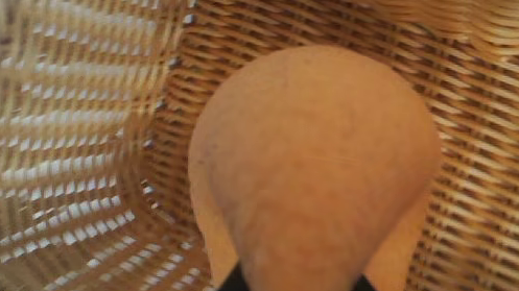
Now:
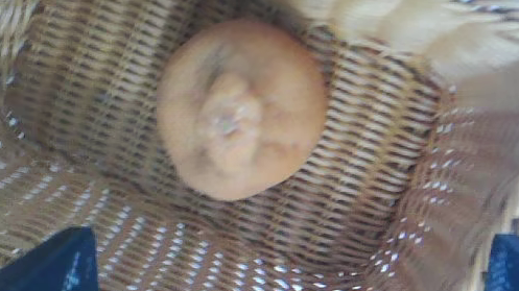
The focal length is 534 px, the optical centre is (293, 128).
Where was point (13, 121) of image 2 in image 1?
[147, 189]
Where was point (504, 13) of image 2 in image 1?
out of view
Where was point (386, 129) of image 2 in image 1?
out of view
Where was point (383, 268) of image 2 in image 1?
out of view
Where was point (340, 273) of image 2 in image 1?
out of view
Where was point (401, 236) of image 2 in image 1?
out of view
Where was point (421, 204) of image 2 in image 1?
out of view
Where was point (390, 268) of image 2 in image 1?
out of view
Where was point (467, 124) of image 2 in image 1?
out of view
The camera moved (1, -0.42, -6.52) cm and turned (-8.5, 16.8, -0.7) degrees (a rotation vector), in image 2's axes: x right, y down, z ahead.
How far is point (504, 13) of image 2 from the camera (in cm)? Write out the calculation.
Same point in image 1: out of view, so can't triangulate
Depth ≈ 19.7 cm
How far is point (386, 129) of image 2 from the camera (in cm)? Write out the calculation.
Same point in image 1: out of view, so can't triangulate
Depth ≈ 28.5 cm
